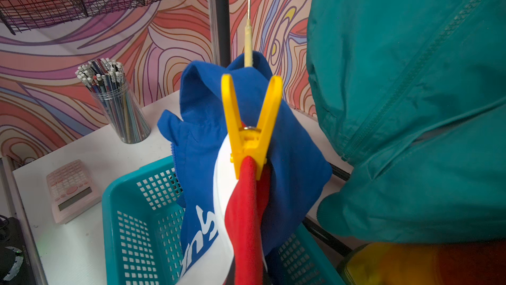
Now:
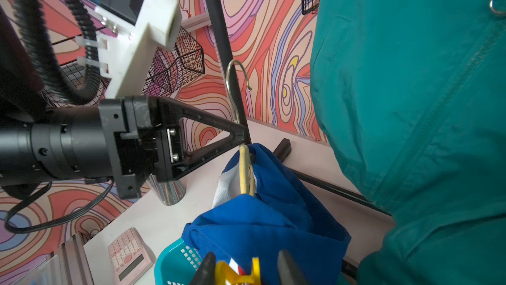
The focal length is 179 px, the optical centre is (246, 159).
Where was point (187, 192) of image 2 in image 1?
[151, 134]
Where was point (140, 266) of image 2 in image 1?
[87, 199]
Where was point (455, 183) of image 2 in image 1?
[430, 123]
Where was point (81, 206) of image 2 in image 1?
[12, 124]
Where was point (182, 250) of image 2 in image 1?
[139, 184]
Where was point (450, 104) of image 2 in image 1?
[451, 36]
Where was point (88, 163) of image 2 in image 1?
moved
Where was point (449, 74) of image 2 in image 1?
[460, 1]
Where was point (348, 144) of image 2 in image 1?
[333, 89]
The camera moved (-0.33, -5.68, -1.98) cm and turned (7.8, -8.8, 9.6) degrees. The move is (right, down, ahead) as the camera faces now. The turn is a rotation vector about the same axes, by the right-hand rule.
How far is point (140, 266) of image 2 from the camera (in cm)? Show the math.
Same point in image 1: (87, 199)
Lens distortion: small, but non-square pixels can throw off triangulation
Depth by eye: about 43.4 cm
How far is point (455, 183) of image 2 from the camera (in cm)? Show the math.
Same point in image 1: (430, 123)
Lens distortion: small
With the camera's turn undone = (430, 123) rotated by (-7.8, 8.8, -9.6) degrees = (481, 106)
Shift in y = 106 - 183 = -77 px
Pixels from centre = 106 - 159 = -53 px
Depth = (focal length * move down - pixels from centre * move ahead) / shift = (179 * (-5.68) - (-53) * (-1.98)) / (-77) = (-1016.72 - 104.94) / (-77) = -1121.66 / (-77) = 14.6 cm
